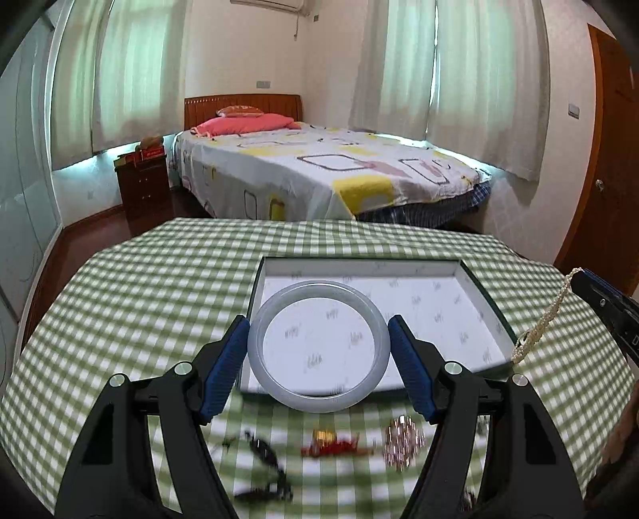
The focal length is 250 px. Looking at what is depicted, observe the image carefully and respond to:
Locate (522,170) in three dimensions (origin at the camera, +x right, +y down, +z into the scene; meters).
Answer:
(1.291, -0.561, 1.103)

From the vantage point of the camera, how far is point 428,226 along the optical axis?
98.5 centimetres

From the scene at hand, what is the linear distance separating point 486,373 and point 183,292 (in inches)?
16.34

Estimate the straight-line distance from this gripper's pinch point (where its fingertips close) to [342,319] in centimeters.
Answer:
18.1

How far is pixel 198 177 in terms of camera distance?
132.2cm

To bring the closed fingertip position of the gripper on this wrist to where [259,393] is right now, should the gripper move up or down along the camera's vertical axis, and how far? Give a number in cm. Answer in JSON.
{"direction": "down", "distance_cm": 8.1}

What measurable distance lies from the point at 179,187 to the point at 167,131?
59.0 cm

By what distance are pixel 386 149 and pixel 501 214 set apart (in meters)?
0.964

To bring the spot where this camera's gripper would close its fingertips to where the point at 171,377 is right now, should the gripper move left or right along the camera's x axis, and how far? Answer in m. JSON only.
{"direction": "left", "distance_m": 0.047}

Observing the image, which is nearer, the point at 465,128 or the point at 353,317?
the point at 353,317

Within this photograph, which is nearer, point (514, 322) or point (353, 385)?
point (353, 385)

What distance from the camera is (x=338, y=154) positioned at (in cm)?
90.0

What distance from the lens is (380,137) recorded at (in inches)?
69.07

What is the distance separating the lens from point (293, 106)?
8.110 ft

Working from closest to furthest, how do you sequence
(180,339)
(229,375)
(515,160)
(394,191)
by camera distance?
1. (229,375)
2. (180,339)
3. (394,191)
4. (515,160)

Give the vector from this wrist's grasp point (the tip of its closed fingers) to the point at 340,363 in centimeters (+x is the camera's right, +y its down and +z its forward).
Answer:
(2.2, 7.9, 11.9)

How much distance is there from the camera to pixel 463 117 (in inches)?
50.09

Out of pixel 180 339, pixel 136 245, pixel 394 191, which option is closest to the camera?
pixel 180 339

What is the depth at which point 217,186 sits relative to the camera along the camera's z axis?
1.083m

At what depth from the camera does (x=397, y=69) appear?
1.459m

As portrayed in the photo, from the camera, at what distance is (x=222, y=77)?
1.834 metres

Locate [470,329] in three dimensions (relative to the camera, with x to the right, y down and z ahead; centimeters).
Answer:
(21.1, 10.1, 28.9)

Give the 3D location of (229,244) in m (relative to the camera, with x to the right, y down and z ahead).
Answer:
(-0.168, -0.024, 0.434)

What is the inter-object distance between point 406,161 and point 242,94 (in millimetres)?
1993

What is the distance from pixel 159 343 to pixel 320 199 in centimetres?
46.4

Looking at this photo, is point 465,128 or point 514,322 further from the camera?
point 465,128

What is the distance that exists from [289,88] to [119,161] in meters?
2.009
